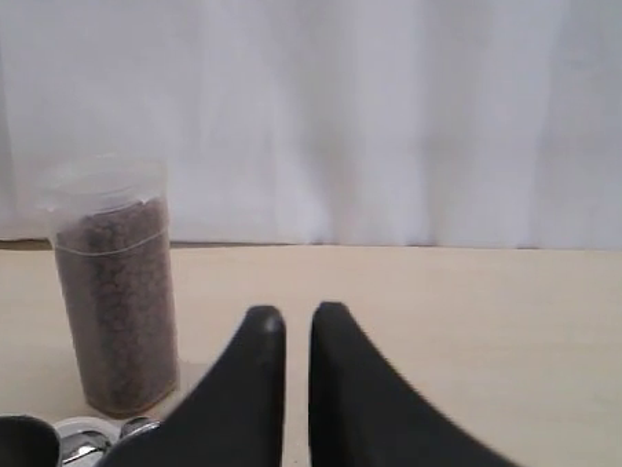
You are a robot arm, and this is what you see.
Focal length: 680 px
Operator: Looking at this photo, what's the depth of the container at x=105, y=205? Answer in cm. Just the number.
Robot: 42.8
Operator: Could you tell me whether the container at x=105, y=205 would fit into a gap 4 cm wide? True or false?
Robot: false
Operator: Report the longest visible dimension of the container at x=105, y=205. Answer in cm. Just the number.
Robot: 18.6
